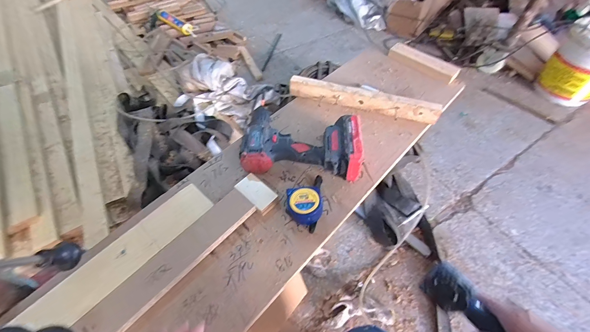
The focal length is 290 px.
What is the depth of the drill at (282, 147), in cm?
56.8
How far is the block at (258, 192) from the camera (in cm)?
52.8
